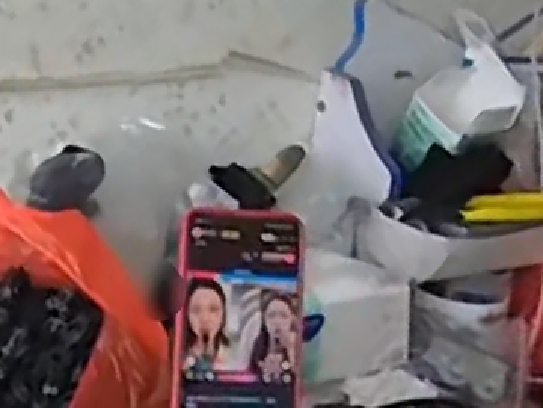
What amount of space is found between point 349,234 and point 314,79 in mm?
171

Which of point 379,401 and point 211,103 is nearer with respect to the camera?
point 379,401

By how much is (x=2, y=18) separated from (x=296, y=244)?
37.0 cm

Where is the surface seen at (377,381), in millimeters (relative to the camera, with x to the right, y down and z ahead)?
(93, 156, 857)

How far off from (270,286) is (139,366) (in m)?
0.097

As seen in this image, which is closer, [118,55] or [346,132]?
[118,55]

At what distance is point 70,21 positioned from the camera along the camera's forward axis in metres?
0.845

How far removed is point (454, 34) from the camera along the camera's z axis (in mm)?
1104

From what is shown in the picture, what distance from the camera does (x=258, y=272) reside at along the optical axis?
0.588 metres

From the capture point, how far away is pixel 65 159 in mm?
744

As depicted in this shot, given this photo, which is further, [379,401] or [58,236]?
[379,401]

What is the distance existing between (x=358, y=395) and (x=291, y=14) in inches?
15.54

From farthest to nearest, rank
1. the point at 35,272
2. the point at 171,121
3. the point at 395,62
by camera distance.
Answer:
1. the point at 395,62
2. the point at 171,121
3. the point at 35,272

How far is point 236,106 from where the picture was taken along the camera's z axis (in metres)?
0.979

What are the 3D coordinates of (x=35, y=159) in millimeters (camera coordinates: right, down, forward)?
(-214, -40, 856)

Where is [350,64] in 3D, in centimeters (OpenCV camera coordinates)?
(8.7, -15.3, 105.0)

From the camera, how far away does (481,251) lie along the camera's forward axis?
3.175ft

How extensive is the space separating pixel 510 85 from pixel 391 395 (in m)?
0.358

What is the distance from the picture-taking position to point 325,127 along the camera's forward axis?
40.51 inches

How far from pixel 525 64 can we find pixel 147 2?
40.0 centimetres

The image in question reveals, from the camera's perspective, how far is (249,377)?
1.905 ft

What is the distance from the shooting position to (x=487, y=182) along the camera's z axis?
1.016 m

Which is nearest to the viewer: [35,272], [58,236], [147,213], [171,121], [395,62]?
[58,236]
